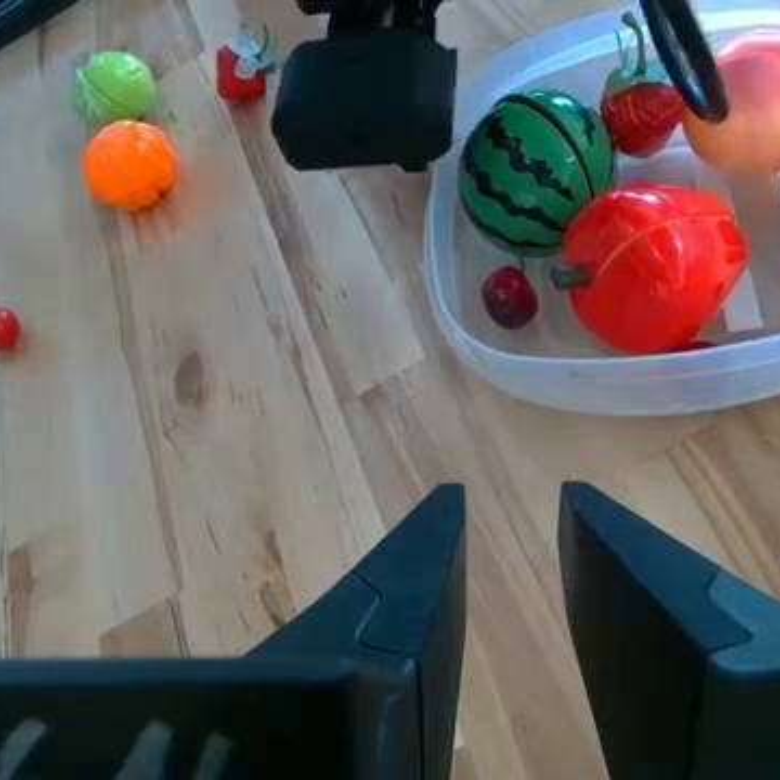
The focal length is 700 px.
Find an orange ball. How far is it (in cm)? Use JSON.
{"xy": [128, 154], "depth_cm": 41.4}
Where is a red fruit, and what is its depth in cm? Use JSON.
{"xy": [510, 293], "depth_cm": 28.6}
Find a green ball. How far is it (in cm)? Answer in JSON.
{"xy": [115, 83], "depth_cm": 46.0}
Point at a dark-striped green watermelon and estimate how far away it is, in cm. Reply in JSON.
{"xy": [538, 163], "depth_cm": 27.3}
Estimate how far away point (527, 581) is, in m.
0.249
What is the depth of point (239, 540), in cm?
29.5
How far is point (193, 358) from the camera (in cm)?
35.4
